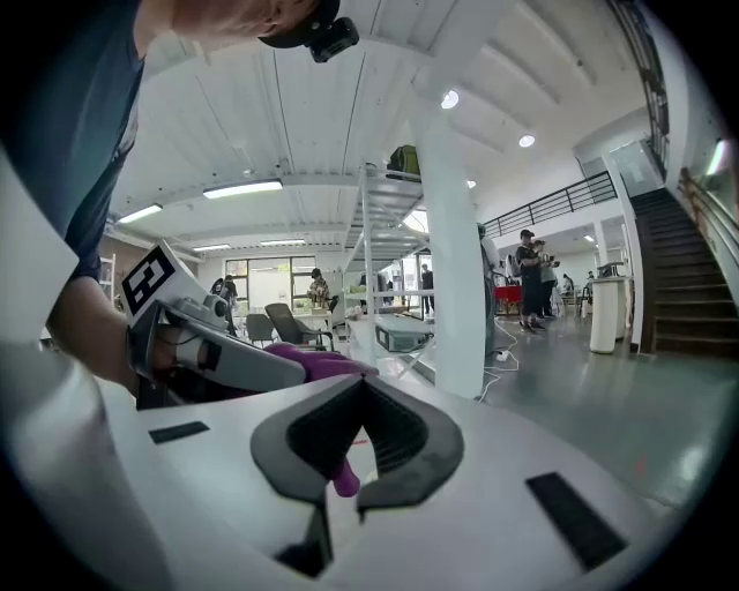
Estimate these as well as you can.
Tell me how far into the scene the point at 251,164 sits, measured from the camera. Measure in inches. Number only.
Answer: 69.4
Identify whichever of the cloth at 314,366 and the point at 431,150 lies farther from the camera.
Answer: point at 431,150
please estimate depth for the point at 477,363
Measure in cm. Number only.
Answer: 95.8
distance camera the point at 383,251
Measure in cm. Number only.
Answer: 169.6
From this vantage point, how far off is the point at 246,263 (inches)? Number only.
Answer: 177.0
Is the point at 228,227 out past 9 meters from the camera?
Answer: No.
